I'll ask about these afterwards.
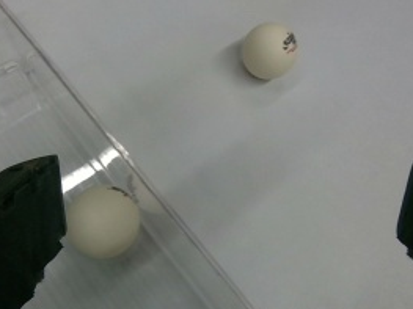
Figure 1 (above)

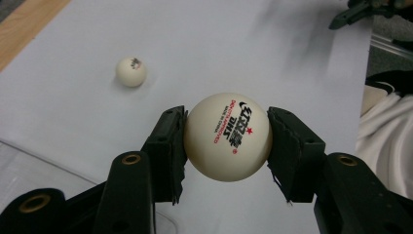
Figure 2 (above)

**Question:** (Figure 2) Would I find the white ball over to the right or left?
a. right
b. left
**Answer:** b. left

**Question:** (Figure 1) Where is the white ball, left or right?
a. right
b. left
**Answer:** a. right

